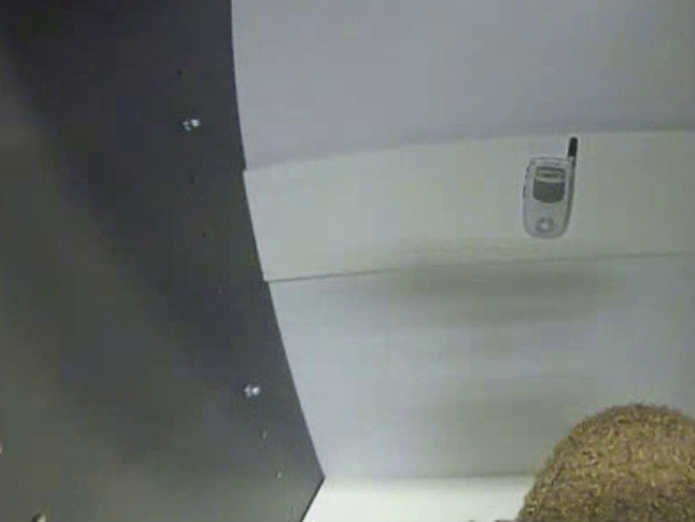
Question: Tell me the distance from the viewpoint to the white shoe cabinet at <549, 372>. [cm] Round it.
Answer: approximately 30 cm

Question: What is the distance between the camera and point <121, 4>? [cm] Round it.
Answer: approximately 23 cm

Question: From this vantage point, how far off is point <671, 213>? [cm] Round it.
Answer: approximately 26 cm

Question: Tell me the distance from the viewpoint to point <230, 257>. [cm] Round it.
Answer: approximately 31 cm

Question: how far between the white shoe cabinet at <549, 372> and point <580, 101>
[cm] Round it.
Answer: approximately 17 cm

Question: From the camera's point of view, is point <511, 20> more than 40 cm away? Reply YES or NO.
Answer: NO

